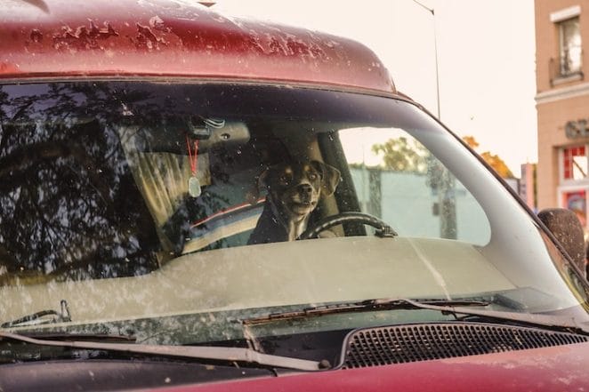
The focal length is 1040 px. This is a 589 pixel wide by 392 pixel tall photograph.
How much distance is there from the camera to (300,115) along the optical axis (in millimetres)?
2912

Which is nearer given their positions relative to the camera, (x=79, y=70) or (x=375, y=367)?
(x=375, y=367)

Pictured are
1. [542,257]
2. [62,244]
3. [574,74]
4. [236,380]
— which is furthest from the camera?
[574,74]

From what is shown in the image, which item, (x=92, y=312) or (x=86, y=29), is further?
(x=86, y=29)

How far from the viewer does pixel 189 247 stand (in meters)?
2.56

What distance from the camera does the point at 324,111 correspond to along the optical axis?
2.98 metres

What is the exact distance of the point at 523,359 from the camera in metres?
2.13

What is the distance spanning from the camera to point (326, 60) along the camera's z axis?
3033mm

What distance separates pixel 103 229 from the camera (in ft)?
7.97

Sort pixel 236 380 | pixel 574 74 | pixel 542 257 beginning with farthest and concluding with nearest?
pixel 574 74 → pixel 542 257 → pixel 236 380

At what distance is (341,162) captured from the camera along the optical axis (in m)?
3.11

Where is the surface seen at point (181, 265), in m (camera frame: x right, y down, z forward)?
(-0.27, 0.16, 2.46)

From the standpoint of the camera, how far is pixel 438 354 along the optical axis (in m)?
2.13

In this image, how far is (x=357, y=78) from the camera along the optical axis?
310 centimetres

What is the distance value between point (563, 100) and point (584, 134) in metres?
1.51

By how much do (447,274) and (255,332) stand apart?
0.66 metres

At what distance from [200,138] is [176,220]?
24 cm

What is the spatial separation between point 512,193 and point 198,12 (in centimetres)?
103

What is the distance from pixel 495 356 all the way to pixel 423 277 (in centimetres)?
47

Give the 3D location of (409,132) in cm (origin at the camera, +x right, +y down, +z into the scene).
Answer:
(34, -19, 312)

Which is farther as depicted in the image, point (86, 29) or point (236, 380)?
point (86, 29)

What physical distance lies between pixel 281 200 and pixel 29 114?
70 cm

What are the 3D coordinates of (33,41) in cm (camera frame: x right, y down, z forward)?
(-64, -38, 254)
